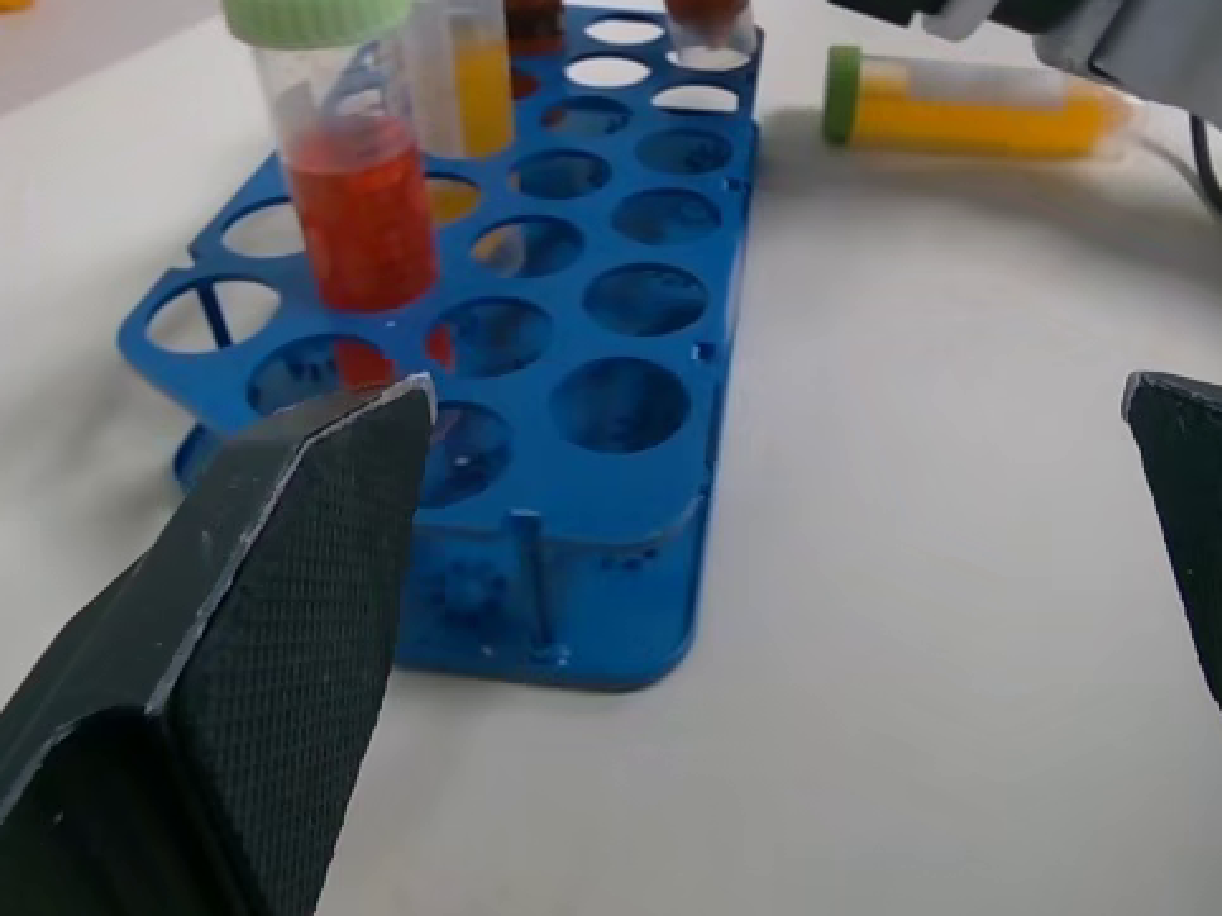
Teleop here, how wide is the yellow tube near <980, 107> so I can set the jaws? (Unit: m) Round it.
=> Something like 0.03 m.
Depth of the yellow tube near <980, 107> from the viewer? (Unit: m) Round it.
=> Looks like 0.36 m.
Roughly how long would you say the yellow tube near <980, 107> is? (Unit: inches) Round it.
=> 4 in end to end.
